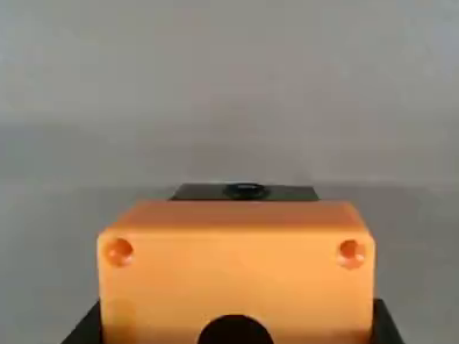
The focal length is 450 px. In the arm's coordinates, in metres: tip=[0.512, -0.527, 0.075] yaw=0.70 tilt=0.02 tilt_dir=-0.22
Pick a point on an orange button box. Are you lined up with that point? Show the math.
Orange button box: pixel (236, 273)
Where the gripper would land: (244, 309)
Gap right in the image ≈ 0.000 m
Gap up in the image ≈ 0.025 m
Image right, in the arm's axes = (cos(yaw), sin(yaw)) = (cos(0.70), sin(0.70)) = (0.765, 0.644)
Image up, in the arm's axes = (-sin(yaw), cos(yaw)) = (-0.644, 0.765)
Move = gap right · image right + gap up · image up = 0.000 · (0.765, 0.644) + 0.025 · (-0.644, 0.765) = (-0.016, 0.019) m
New position = tip + move = (0.512, -0.527) + (-0.016, 0.019) = (0.496, -0.508) m
Length of the move = √((-0.016)² + 0.019²) = 0.025 m
Lined up (within 0.02 m)? 0.025 ≥ 0.02, so no
